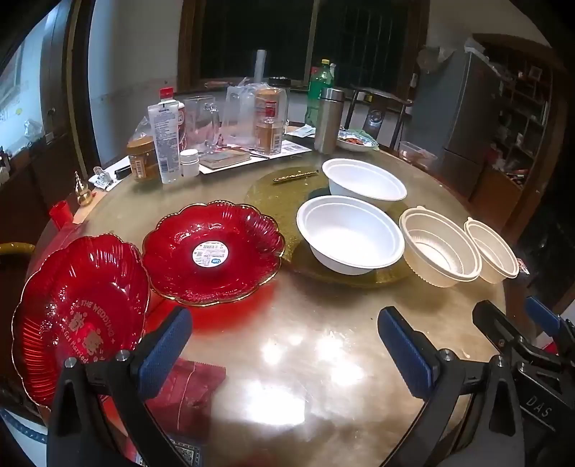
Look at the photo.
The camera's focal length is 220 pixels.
What is the distance between the surface at x=269, y=202 and the red packet @ x=187, y=392, measured point to point? Report lengths in mm. A rough figure will do. Tell me briefly.
=> Close to 293 mm.
Find out if the sticker @ x=212, y=253 is farther than 320 mm from the camera
=> no
distance camera the red packet @ x=187, y=392
Report lengths in mm. A rough figure will do. Tell me briefly.
=> Roughly 142 mm from the viewpoint.
depth from camera for the surface at x=433, y=206
Report lengths in mm. A rough figure will do. Tell me briefly.
=> About 472 mm from the camera.
How far is the surface at x=205, y=66 from me, looking through this camera? Report lengths in mm. A rough figure will do. Tell me briefly.
=> I'd estimate 1128 mm.
Find the distance between the surface at x=178, y=400 and the camera. Report lengths in mm. A rough figure will do. Tell me briefly.
=> Somewhere near 134 mm.
Is the surface at x=141, y=320 less than 300 mm out from the lens?
=> yes
Which one is more in the foreground, the surface at x=381, y=68 or the surface at x=237, y=187? Tell me briefly.
=> I'd say the surface at x=237, y=187.
